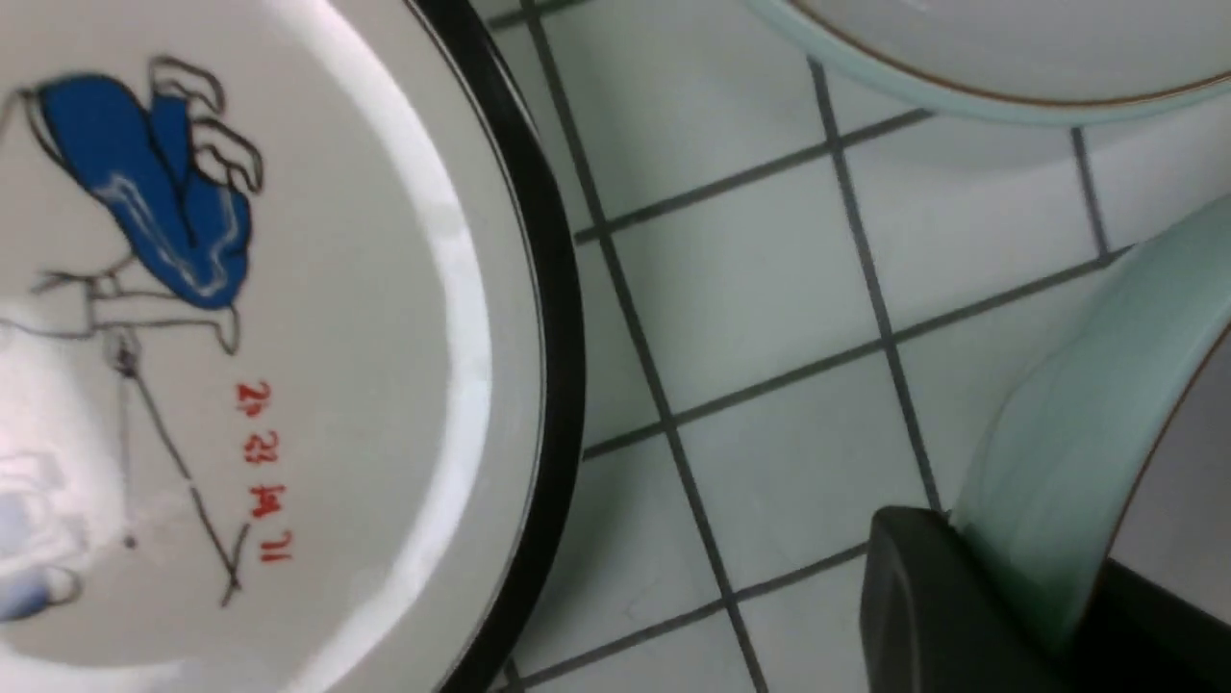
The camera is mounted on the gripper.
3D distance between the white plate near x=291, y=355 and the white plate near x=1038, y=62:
142 mm.
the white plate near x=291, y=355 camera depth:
153 mm.
